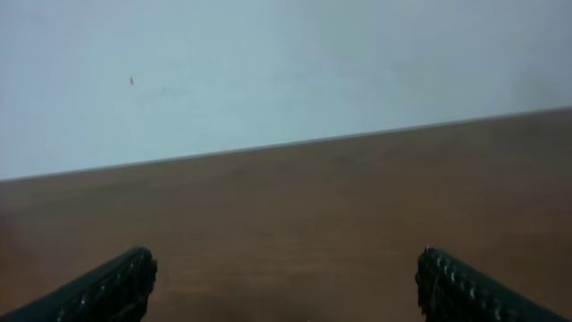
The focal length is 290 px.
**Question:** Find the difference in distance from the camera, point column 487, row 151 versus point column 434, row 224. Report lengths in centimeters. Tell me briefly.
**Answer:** About 16.0 centimetres further away.

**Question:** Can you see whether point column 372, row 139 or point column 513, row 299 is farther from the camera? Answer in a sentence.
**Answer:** Point column 372, row 139 is further away.

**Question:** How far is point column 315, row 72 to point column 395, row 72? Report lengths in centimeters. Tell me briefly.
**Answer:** Looks like 16.7 centimetres.

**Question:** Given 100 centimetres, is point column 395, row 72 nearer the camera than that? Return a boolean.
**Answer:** True

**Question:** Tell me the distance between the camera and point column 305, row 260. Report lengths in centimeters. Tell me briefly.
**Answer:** About 33.8 centimetres.

